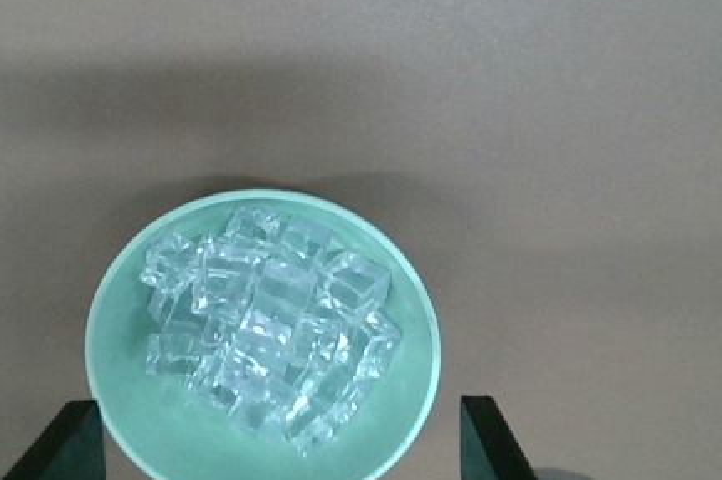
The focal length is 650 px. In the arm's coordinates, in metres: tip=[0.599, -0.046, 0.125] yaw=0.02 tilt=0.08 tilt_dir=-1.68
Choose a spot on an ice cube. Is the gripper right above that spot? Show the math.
Ice cube: pixel (304, 241)
Spot straight below the gripper: (297, 272)
Gap right in the picture: about 0.003 m
Gap up in the picture: about 0.014 m
Picture right, in the arm's axes = (cos(yaw), sin(yaw)) = (cos(0.02), sin(0.02)) = (1.000, 0.020)
Picture up, in the arm's axes = (-sin(yaw), cos(yaw)) = (-0.020, 1.000)
Move = gap right * picture right + gap up * picture up = 0.003 * (1.000, 0.020) + 0.014 * (-0.020, 1.000) = (0.003, 0.014) m
Target = tip + move = (0.599, -0.046) + (0.003, 0.014) = (0.602, -0.032) m
Length of the move = sqrt(0.003^2 + 0.014^2) = 0.014 m
Lined up (within 0.02 m)? 0.014 < 0.02, so yes
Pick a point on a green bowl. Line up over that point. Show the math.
Green bowl: pixel (183, 442)
Spot straight below the gripper: (297, 272)
Gap right in the picture: about -0.051 m
Gap up in the picture: about -0.074 m
Picture right, in the arm's axes = (cos(yaw), sin(yaw)) = (cos(0.02), sin(0.02)) = (1.000, 0.020)
Picture up, in the arm's axes = (-sin(yaw), cos(yaw)) = (-0.020, 1.000)
Move = gap right * picture right + gap up * picture up = -0.051 * (1.000, 0.020) + (-0.074) * (-0.020, 1.000) = (-0.050, -0.075) m
Target = tip + move = (0.599, -0.046) + (-0.050, -0.075) = (0.549, -0.121) m
Length of the move = sqrt((-0.050)^2 + (-0.075)^2) = 0.090 m
Lined up already (within 0.02 m)? 0.090 >= 0.02, so no
